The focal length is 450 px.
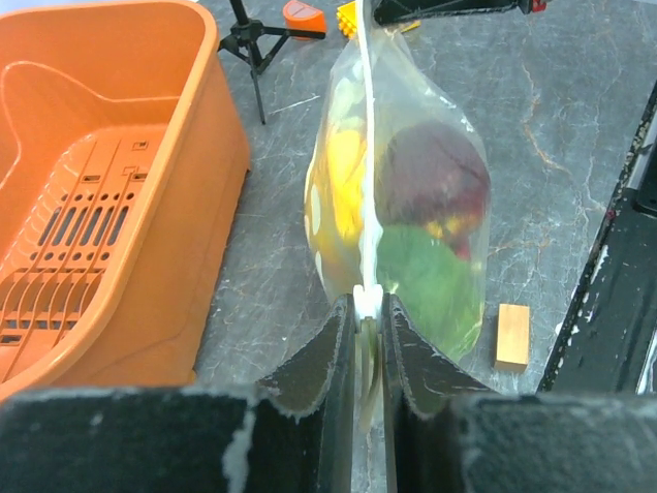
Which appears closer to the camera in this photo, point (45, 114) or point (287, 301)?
point (287, 301)

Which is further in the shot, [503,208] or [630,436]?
[503,208]

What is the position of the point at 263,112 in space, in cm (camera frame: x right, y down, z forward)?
(-8.1, -17.2, 58.4)

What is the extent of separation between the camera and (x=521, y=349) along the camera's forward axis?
33.8cm

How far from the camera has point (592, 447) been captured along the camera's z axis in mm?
29

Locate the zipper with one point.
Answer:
(368, 154)

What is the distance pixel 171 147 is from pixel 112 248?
209 millimetres

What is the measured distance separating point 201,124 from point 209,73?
0.139 ft

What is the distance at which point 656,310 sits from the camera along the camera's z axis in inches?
13.82

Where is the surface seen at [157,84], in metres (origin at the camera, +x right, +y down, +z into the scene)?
(-0.187, -0.179, 0.514)

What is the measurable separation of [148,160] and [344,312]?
1.573 feet

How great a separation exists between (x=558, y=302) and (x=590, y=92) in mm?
286

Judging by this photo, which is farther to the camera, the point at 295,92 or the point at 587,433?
the point at 295,92

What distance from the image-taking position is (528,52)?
21.89 inches

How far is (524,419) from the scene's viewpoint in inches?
1.19

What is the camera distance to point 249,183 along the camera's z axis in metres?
0.521

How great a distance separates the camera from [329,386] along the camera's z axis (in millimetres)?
76

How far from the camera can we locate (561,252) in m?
0.399
